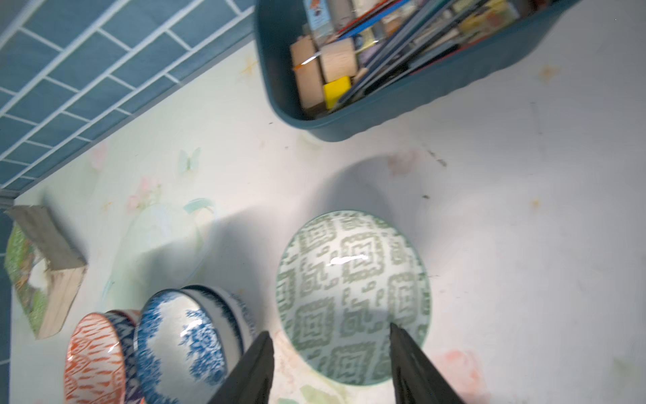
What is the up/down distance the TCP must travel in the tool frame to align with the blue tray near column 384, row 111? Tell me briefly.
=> 6.9cm up relative to the gripper axis.
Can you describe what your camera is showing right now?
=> A round green-and-white patterned dish sits near my dark gripper fingers on a pale surface with faint floral prints, with blue and red patterned bowls to the left and a dark teal bin of assorted items above.
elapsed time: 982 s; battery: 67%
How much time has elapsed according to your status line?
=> 982 seconds
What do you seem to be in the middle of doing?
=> Probably reaching for a round patterned dish.
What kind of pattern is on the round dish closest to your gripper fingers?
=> It has a green and white pattern of squiggly, maze-like lines.
